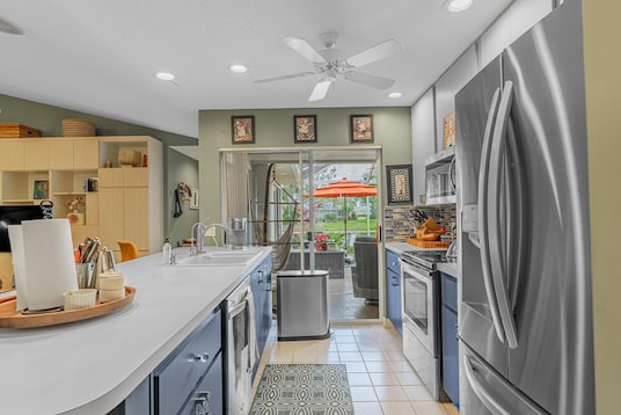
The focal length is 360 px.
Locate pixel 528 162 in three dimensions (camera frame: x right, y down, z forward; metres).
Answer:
(0.57, -0.12, 0.94)

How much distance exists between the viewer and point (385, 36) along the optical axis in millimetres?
2601

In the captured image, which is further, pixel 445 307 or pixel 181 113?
pixel 181 113

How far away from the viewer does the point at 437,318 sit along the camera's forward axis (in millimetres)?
2390

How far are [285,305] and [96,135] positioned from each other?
4.04 metres

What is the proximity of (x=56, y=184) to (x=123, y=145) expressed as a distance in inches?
41.1

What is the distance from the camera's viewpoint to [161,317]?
45.6 inches

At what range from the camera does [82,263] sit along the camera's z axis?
4.24ft

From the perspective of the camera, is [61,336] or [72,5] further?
[72,5]

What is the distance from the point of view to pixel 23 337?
0.97 meters

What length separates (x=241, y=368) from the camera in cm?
194

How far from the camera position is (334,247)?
14.6 feet

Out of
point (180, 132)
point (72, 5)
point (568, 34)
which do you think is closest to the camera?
point (568, 34)

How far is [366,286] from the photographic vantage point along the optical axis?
4518 mm

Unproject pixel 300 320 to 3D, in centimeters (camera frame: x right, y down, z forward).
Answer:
(-10, 115, 368)

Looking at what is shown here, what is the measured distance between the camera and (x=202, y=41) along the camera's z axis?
2.63m

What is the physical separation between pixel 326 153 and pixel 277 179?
662mm

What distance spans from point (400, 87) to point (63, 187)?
4.82 m

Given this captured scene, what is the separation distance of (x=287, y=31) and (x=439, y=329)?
228 centimetres

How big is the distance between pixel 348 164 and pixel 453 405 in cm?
275

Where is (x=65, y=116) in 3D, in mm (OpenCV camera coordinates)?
(-3644, -1353, 5340)

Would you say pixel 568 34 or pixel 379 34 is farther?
pixel 379 34

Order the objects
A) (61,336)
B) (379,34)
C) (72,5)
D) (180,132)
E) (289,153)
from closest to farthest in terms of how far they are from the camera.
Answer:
(61,336) < (72,5) < (379,34) < (289,153) < (180,132)
